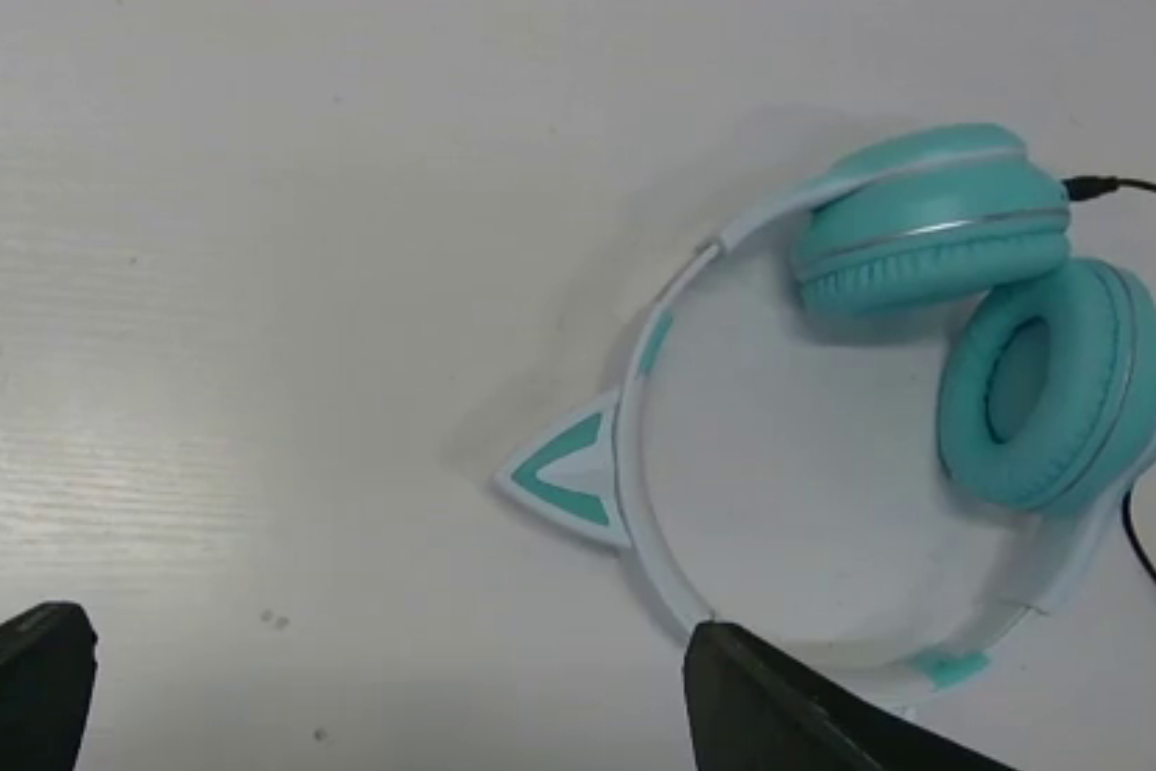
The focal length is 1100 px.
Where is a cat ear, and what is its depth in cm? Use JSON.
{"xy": [559, 476], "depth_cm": 36.0}
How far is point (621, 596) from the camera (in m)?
0.385
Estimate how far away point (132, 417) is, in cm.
35.4
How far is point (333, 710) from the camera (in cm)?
36.1
